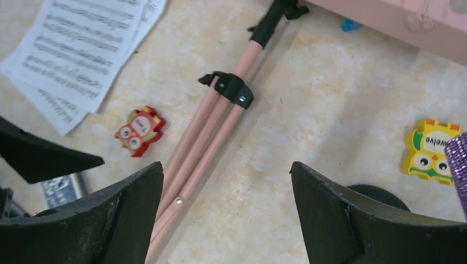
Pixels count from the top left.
Operator: If the yellow owl were knocked straight sideways toward the farther of the photo's left and right edges, which edge would it head for, right or left?
(A) right
(B) left
Robot: (B)
Operator: If the next step is grabbing the yellow owl, which way, right or left in the camera image, should the gripper head?
(A) left
(B) right
Robot: (B)
